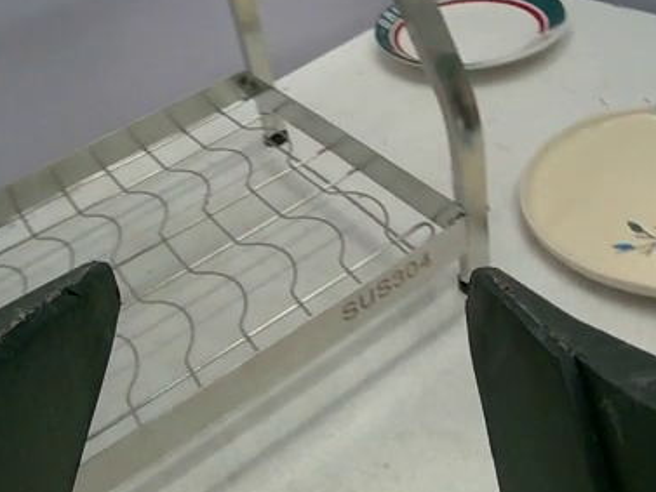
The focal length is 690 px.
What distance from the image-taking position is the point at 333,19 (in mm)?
762

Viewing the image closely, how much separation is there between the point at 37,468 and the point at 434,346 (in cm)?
35.2

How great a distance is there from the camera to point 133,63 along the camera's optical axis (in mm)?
636

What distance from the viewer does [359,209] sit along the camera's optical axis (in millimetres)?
553

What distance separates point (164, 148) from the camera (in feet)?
2.184

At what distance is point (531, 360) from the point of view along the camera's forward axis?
4.19 inches

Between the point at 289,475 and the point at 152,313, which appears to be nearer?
the point at 289,475

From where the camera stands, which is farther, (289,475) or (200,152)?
(200,152)

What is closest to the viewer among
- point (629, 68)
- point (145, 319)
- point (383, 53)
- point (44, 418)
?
point (44, 418)

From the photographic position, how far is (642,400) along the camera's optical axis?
0.249 feet

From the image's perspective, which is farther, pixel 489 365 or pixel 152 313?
pixel 152 313

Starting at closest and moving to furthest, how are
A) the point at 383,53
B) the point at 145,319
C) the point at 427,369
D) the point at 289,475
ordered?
1. the point at 289,475
2. the point at 427,369
3. the point at 145,319
4. the point at 383,53

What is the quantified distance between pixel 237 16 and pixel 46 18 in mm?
168

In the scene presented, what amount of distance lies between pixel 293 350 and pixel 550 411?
0.290 metres

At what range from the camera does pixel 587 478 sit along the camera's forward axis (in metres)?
0.085

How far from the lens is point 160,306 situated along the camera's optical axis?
20.04 inches

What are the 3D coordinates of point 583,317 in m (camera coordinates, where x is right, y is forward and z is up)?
(0.162, 0.440, -0.045)

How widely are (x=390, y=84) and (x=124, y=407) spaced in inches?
16.02

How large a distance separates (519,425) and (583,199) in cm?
43.8

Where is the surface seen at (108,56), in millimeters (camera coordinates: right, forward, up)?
(-203, 618, 176)

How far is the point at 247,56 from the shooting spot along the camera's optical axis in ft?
1.894

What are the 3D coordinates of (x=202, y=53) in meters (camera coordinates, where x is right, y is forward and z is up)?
(-0.127, 0.677, 0.195)

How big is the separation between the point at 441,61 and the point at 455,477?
226mm
